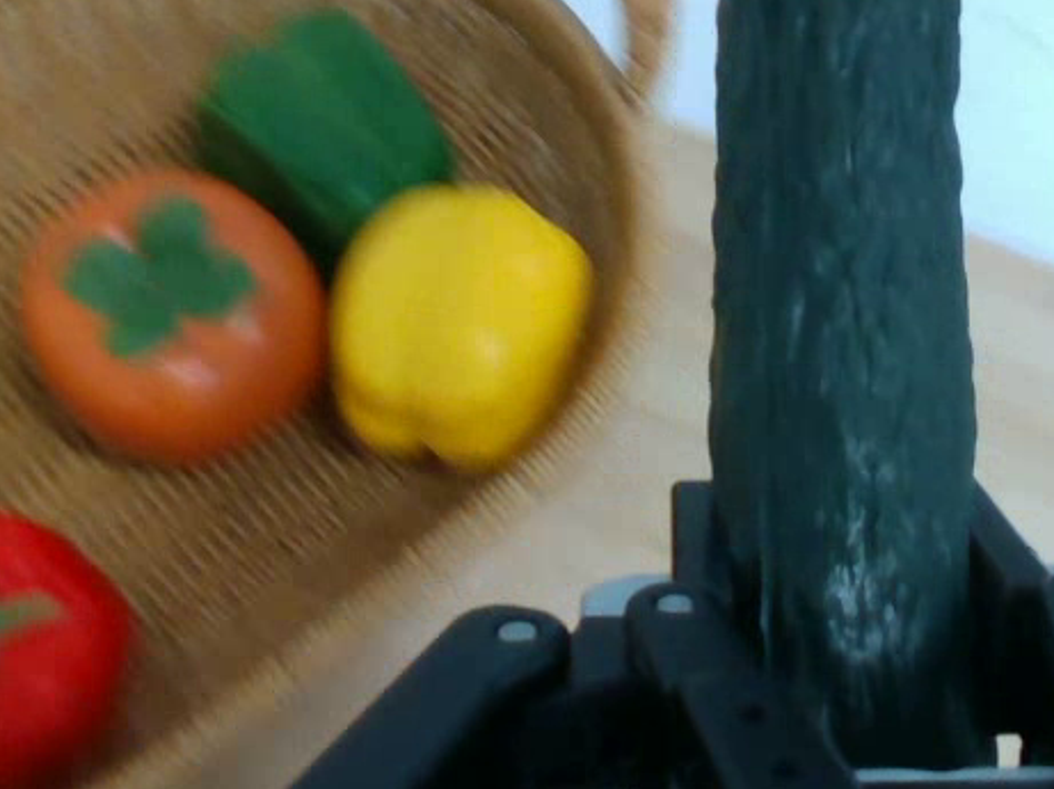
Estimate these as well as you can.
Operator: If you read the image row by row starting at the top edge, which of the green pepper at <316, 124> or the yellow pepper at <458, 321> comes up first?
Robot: the green pepper
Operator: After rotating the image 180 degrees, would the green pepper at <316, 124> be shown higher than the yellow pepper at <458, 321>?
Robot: no
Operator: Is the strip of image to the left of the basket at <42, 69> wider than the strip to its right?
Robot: no
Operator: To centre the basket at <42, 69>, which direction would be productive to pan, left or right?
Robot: left
